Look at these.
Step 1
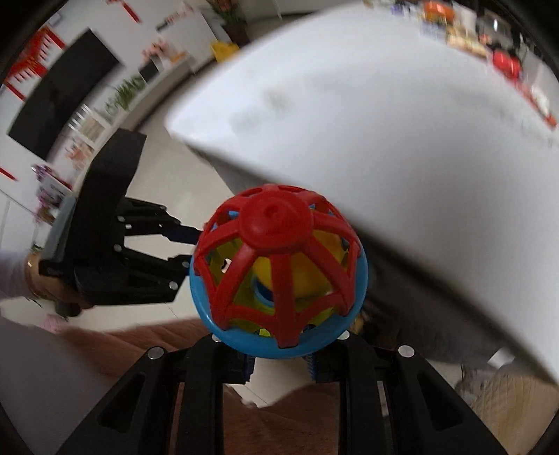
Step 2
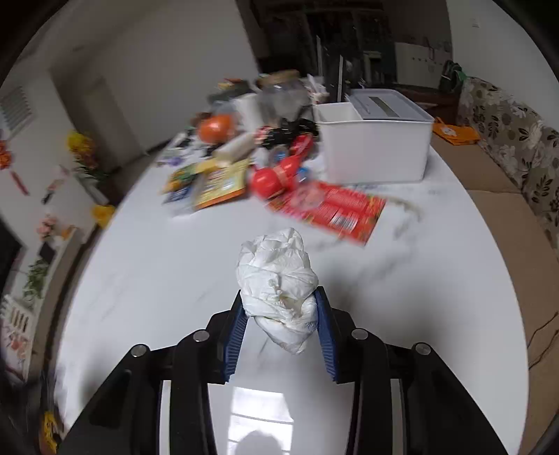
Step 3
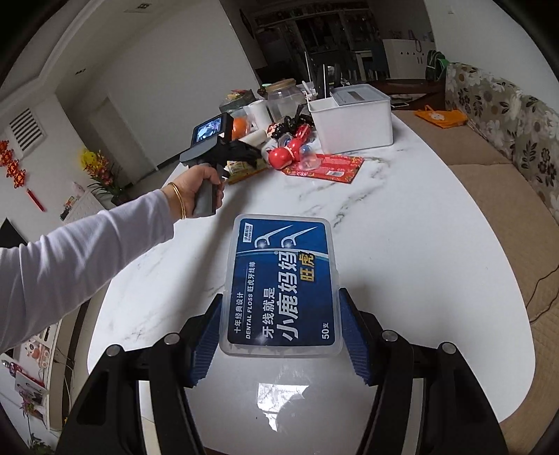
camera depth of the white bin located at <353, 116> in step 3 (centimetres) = 34.6
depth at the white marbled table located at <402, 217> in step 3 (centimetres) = 27.1
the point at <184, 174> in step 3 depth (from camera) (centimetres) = 29.4
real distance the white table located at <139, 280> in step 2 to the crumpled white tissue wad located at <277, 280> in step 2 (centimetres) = 30.2
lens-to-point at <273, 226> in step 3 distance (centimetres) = 12.5
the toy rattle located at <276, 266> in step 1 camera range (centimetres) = 5.5
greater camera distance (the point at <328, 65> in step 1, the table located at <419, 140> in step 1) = point at <328, 65> in step 1
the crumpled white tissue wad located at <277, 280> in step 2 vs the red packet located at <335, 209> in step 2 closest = crumpled white tissue wad
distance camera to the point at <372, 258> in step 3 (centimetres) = 25.2
